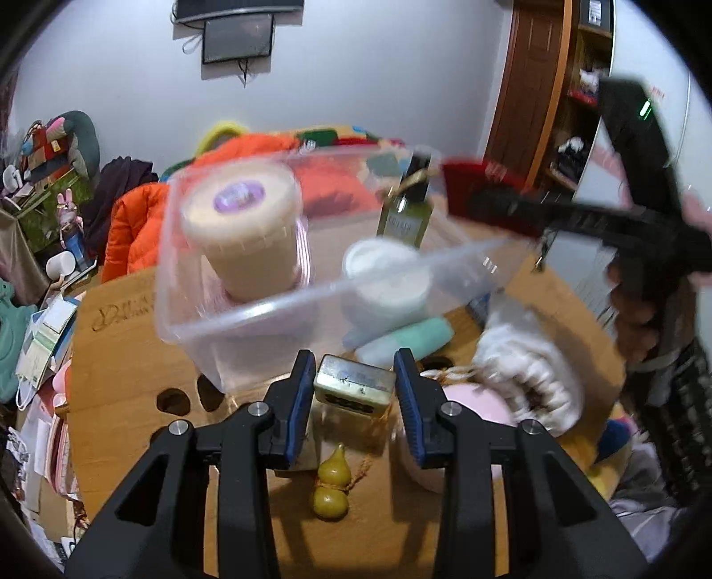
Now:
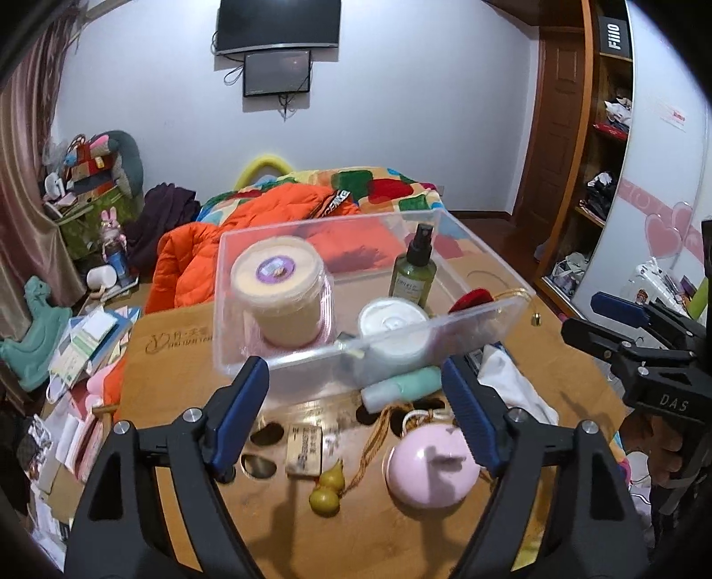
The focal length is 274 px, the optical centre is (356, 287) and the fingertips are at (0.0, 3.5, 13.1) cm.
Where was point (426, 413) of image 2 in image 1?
[440, 373]
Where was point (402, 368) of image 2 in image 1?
[402, 320]
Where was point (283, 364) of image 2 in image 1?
[251, 318]
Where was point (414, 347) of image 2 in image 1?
[414, 290]
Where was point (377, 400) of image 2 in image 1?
[376, 361]
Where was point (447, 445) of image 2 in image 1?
[477, 410]
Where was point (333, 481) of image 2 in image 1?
[336, 475]
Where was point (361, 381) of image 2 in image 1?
[352, 340]
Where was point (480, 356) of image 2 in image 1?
[486, 305]
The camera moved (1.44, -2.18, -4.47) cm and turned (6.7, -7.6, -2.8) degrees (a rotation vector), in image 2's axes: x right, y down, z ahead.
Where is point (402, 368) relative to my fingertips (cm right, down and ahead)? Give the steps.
Same point in image 1: (402, 320)
Lens distortion: small
Without the rotation = (402, 320) rotated by (-6.7, 7.6, 2.8) degrees = (439, 358)
Parallax in x = 439 - 402 = 37 px
Pixels from centre = 439 - 356 = 83 px
Depth = (focal length * move right - pixels from centre * move ahead) / parallax = (274 * 1.44 - 83 * (-4.47)) / 37 = (394.56 - (-371.01)) / 37 = 765.57 / 37 = 20.7 cm
Right of the camera ≈ 3.7 cm
Down from the camera ≈ 6.4 cm
Offset = (right, down, depth) - fingertips = (3.7, 6.4, 20.7) - (0.0, 3.5, 13.1) = (3.7, 2.9, 7.6) cm
Between the fingers? no
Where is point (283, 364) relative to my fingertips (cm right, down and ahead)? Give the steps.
Same point in image 1: (251, 318)
Lens distortion: too large to triangulate
Estimated depth ≈ 14.7 cm
Right of the camera ≈ -4.1 cm
Down from the camera ≈ 4.4 cm
Offset = (right, down, depth) - fingertips = (-4.1, 4.4, 14.7) - (0.0, 3.5, 13.1) = (-4.1, 0.9, 1.6) cm
Between the fingers? maybe
